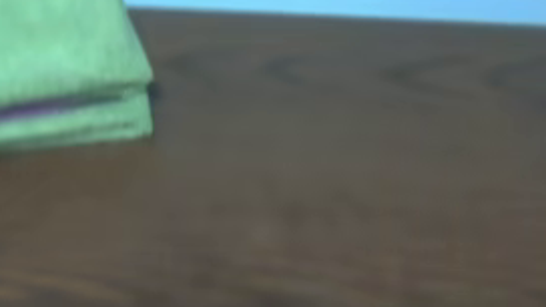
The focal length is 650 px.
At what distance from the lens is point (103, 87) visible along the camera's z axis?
471mm

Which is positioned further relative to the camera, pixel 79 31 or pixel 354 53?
pixel 354 53

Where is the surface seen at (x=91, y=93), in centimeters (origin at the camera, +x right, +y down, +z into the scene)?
(-13.3, -4.4, 47.1)

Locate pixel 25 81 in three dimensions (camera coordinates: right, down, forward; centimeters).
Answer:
(-17.2, -5.0, 44.3)

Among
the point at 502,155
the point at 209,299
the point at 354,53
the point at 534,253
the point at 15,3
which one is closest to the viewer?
the point at 209,299

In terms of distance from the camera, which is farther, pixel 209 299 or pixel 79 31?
pixel 79 31

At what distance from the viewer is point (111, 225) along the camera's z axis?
1.406 feet

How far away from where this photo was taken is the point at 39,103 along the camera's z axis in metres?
0.46

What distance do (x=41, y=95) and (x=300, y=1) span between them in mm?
322

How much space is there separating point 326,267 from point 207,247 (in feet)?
0.25

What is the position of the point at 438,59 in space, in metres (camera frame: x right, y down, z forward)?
(0.155, -0.089, 0.613)

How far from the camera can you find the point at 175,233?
42.7 centimetres

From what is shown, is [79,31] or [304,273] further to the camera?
[79,31]

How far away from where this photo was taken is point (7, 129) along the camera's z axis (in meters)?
0.45

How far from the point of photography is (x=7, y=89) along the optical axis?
0.44 m

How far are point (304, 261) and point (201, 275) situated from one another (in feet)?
0.21

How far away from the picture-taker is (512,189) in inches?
19.10

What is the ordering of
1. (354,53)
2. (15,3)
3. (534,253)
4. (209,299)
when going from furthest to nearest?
(354,53), (15,3), (534,253), (209,299)

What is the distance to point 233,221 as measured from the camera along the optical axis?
1.446 ft

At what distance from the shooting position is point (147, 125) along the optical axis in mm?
494

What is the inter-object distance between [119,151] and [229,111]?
0.318 feet

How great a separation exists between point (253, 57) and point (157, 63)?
87 mm
